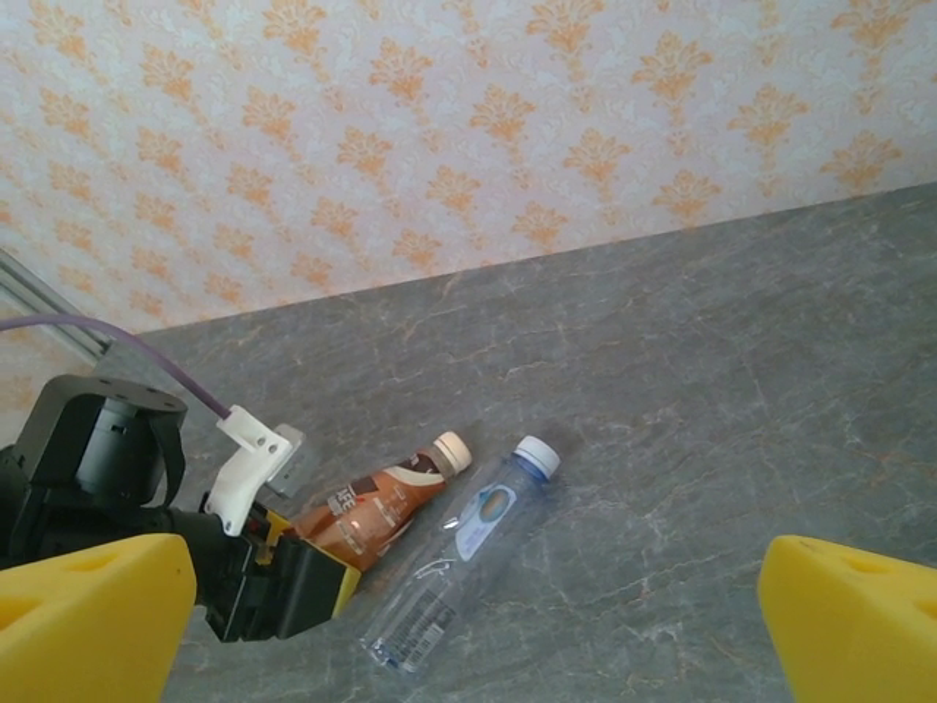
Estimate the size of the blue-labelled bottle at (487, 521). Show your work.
Actual span: about 17.7 cm
Edges: (379, 661), (548, 445)
Apparent span = sqrt((548 - 379)^2 + (661 - 445)^2) = 274 px
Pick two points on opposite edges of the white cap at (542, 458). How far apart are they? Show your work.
Actual span: about 3.0 cm
Edges: (522, 442), (555, 468)
Apparent span = sqrt((555 - 522)^2 + (468 - 442)^2) = 42 px
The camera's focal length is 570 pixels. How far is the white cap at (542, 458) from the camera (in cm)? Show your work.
Distance = focal length * actual span / apparent span = 570 * 3.0 / 42 = 40.7 cm
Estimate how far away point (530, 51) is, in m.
0.46
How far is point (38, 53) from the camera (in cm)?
52.7
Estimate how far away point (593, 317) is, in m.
0.53
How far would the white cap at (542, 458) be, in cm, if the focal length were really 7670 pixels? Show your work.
Distance = focal length * actual span / apparent span = 7670 * 3.0 / 42 = 547.9 cm
